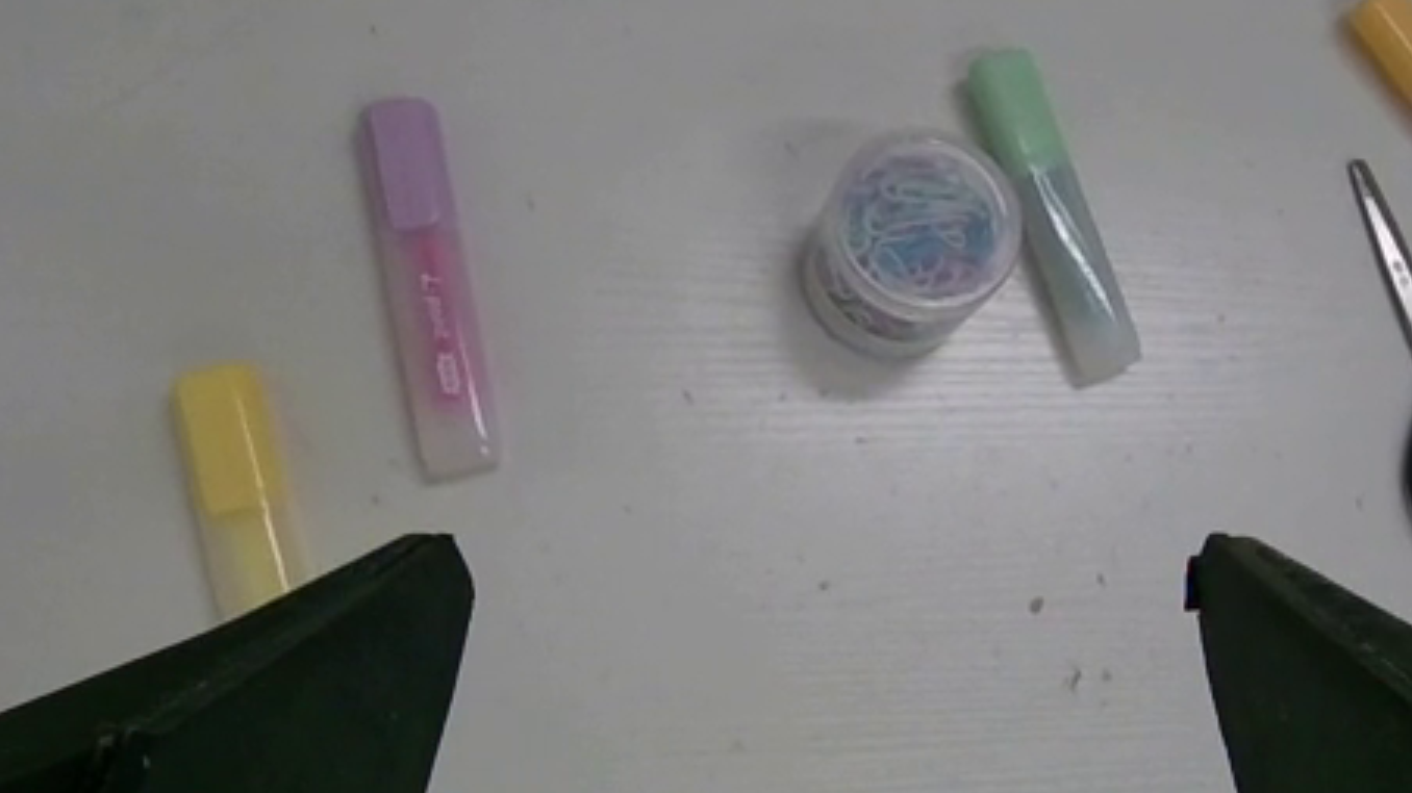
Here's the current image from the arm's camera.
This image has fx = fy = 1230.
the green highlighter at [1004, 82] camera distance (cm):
41.9
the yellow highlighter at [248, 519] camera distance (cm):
34.1
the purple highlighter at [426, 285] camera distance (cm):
36.5
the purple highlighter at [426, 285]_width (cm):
2.3
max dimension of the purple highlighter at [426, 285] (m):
0.118
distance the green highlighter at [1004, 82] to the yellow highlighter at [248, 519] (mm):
274
